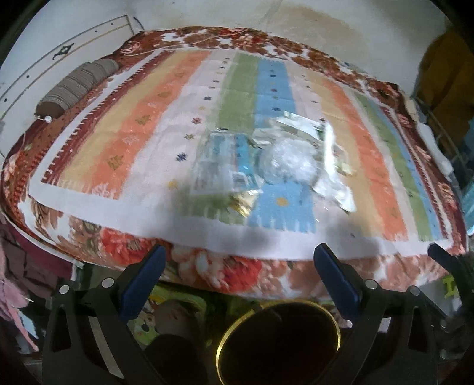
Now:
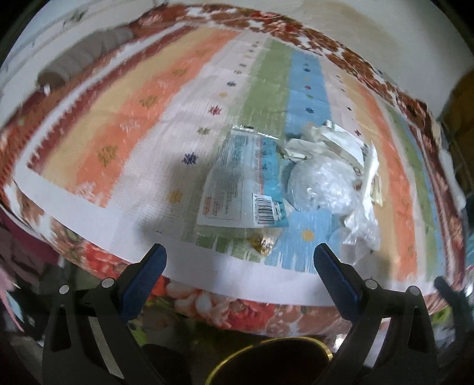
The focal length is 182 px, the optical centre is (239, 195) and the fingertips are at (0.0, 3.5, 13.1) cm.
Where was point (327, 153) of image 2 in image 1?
[286, 135]
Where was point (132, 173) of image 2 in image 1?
[138, 173]
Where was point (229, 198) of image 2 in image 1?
[213, 178]
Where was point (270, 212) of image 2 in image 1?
[244, 182]
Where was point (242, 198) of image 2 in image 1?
[222, 176]
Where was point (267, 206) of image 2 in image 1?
[241, 179]
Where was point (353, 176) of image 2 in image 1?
[313, 150]
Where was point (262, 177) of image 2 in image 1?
[237, 161]
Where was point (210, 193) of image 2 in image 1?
[198, 177]
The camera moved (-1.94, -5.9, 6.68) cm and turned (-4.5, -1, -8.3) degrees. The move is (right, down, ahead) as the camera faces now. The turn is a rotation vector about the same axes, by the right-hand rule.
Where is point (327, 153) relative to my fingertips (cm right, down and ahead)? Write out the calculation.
Same point in image 1: (286, 135)
Lens distortion: too large to triangulate
Estimated depth ≈ 22.0 cm
Right of the camera ≈ 11.8 cm
Down from the camera ≈ -5.7 cm
From the fingertips = (right, down, depth) − fingertips = (11.8, -5.7, 22.0) − (0.0, 3.5, 13.1) = (11.8, -9.2, 8.9) cm
Is that point where the fingertips would close? no
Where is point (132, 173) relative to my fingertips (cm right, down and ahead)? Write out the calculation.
Same point in image 1: (138, 173)
Lens distortion: too large to triangulate
Estimated depth ≈ 22.4 cm
Right of the camera ≈ -15.1 cm
Down from the camera ≈ -3.1 cm
From the fingertips = (right, down, depth) − fingertips = (-15.1, -3.1, 22.4) − (0.0, 3.5, 13.1) = (-15.1, -6.6, 9.3) cm
Is that point where the fingertips would close? no
